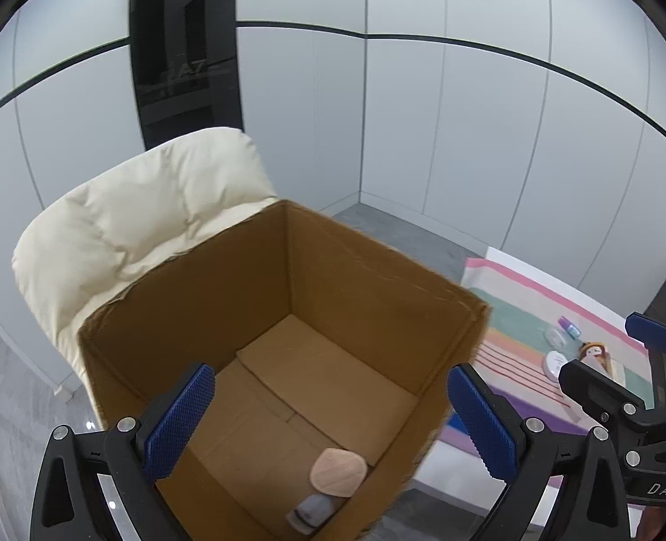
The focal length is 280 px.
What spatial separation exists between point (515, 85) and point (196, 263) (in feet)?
4.188

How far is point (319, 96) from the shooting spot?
3.525 feet

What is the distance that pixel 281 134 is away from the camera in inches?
40.71

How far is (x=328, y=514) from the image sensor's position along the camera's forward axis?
228 mm

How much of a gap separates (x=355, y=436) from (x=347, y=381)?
87 millimetres

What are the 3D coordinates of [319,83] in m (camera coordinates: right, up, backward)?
(-0.055, 0.836, -1.030)

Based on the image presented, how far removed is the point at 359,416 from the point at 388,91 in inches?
55.76

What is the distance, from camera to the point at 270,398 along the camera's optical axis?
1.173 feet

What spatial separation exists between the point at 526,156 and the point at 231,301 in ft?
4.049

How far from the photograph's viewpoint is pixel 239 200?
1.605 ft

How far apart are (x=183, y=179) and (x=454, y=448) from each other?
594 millimetres

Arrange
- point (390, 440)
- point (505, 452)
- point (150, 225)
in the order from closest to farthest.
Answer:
point (505, 452) < point (390, 440) < point (150, 225)

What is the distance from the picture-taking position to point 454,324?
26.5 cm

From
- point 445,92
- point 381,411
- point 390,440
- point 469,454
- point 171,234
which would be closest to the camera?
point 469,454

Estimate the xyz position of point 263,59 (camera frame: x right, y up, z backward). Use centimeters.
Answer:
(-25.2, 78.3, -77.8)

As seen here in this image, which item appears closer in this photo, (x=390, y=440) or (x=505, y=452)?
(x=505, y=452)

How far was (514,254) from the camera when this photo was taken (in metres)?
1.167

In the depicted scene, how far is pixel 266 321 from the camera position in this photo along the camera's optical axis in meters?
0.430

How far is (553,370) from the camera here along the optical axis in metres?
0.317

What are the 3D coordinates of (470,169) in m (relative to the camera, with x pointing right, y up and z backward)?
(0.647, 0.482, -1.130)

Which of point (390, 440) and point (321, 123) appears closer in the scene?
point (390, 440)

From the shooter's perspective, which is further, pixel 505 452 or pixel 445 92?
pixel 445 92

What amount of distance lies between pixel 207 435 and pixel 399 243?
4.116 ft
